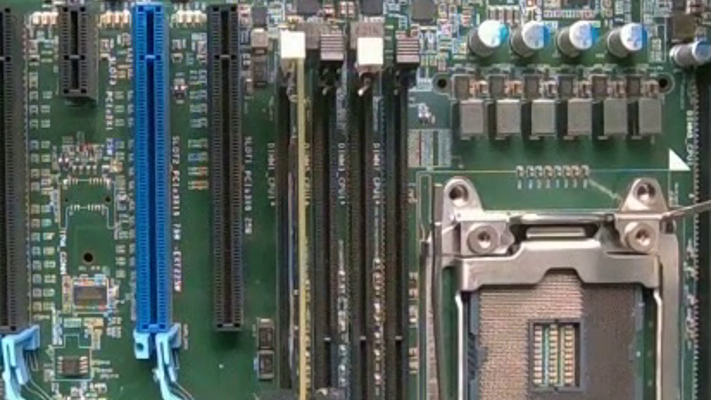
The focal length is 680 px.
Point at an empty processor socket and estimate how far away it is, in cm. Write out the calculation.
Location: (554, 349)
Endpoints: (446, 340), (679, 332)
Apparent size = sqrt((679 - 446)^2 + (340 - 332)^2) = 233 px
Actual size ≈ 7.0 cm
Distance = focal length * actual size / apparent size = 680 * 7.0 / 233 = 20.4 cm
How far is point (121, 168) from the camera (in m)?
0.197
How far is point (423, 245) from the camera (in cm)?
19.9
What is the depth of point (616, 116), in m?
0.195
